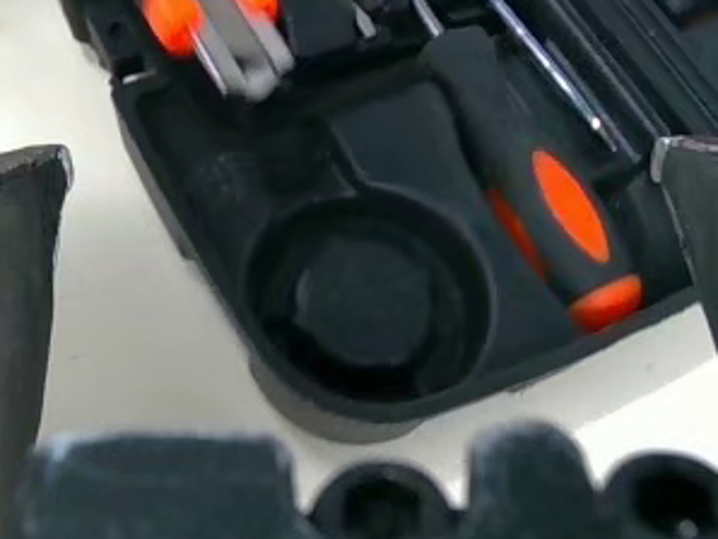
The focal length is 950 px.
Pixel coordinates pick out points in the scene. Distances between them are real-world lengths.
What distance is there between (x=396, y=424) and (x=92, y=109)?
0.119 meters

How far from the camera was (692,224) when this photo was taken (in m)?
0.099

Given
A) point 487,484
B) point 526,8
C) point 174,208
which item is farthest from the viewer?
point 526,8

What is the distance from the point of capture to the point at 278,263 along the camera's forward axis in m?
0.231

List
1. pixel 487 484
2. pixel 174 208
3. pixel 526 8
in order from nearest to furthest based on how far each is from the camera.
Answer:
pixel 487 484, pixel 174 208, pixel 526 8

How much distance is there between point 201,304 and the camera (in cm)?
23.6

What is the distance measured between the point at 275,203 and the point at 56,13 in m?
0.093

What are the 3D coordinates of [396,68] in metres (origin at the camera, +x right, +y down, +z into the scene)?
(0.011, -0.056, 0.263)

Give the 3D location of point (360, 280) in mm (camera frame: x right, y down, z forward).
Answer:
(0, 2, 233)

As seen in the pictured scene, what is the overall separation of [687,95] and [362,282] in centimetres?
10.8

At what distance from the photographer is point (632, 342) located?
0.253 metres

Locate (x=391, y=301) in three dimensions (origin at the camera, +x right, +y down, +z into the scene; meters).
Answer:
(0.008, 0.007, 0.232)

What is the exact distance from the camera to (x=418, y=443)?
0.229 m

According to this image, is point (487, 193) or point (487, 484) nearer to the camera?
point (487, 484)

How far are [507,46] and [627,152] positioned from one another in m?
0.048

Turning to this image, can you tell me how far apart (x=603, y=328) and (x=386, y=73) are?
0.089m

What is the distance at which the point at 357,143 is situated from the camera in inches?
9.69

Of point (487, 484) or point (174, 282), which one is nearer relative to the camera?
point (487, 484)

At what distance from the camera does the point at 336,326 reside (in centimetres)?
22.6

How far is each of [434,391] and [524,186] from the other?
0.060m

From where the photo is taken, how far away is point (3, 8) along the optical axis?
0.862ft

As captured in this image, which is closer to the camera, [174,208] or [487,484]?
[487,484]

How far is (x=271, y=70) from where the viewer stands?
0.220m
